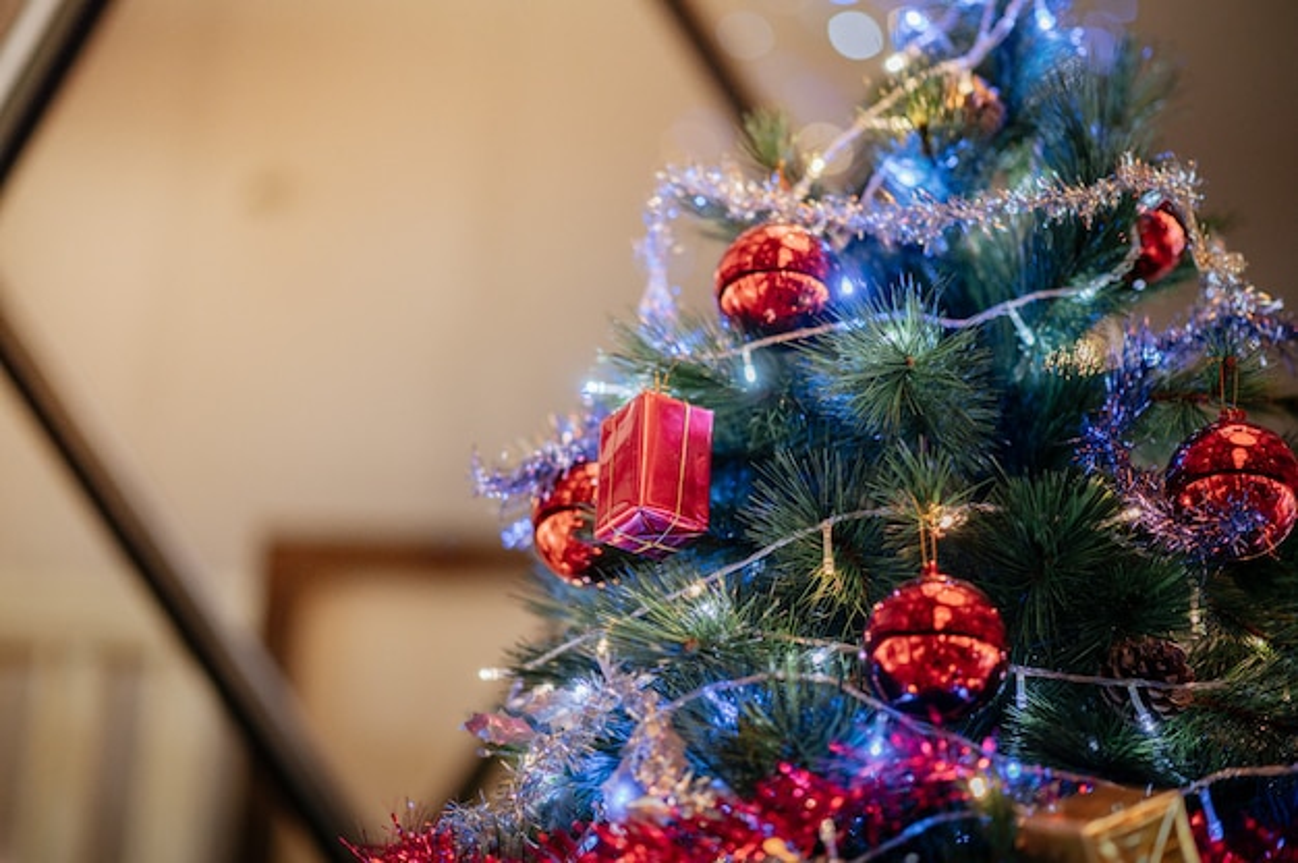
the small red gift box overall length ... 7 centimeters
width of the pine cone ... 4 centimeters
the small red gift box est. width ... 5 centimeters
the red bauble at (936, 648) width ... 6 centimeters
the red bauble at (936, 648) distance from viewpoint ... 70 centimeters
